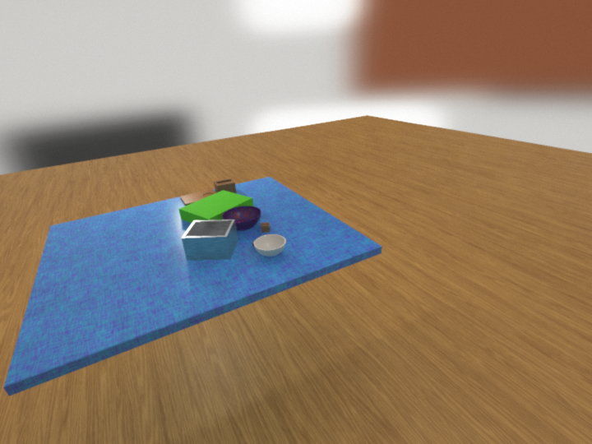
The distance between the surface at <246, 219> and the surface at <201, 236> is 29.5 centimetres.
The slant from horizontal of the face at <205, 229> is 90 deg.
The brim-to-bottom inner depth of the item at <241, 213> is 4.5 centimetres.
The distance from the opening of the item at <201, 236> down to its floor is 7.4 centimetres.
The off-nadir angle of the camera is 64 deg.
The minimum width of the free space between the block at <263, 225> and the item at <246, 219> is 1.7 centimetres.
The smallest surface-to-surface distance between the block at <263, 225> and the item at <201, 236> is 9.1 centimetres.
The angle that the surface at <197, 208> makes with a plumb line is 90 deg.
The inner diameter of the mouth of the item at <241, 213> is 14.1 centimetres.
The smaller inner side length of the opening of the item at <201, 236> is 10.5 centimetres.
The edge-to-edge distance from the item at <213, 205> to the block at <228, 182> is 5.0 centimetres.
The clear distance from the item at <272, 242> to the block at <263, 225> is 9.2 centimetres.
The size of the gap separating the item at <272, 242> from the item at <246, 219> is 11.6 centimetres.
